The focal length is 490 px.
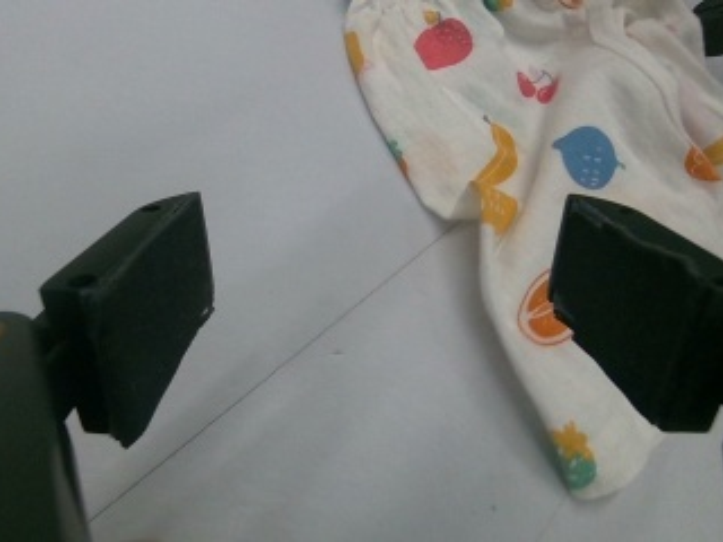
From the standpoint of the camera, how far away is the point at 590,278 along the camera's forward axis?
9.8cm

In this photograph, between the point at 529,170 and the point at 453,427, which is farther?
the point at 529,170

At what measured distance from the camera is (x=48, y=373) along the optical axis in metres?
0.064

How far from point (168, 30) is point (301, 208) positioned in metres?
0.101

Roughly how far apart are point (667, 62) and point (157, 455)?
300mm

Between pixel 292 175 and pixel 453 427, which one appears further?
pixel 292 175

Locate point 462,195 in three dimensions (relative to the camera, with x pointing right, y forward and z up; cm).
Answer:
(4.2, 20.6, 3.2)

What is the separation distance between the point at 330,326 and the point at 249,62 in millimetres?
122

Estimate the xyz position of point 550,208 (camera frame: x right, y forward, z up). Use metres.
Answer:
(0.081, 0.212, 0.027)

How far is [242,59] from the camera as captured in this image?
8.12 inches

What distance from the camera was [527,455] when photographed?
0.161 metres

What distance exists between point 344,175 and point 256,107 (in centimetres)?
4.6

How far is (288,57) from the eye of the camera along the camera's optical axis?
8.44 inches

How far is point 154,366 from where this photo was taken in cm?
8.3

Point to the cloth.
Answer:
(590, 136)

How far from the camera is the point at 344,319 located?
0.165 metres

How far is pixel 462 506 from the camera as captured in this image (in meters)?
0.147

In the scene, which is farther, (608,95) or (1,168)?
(608,95)
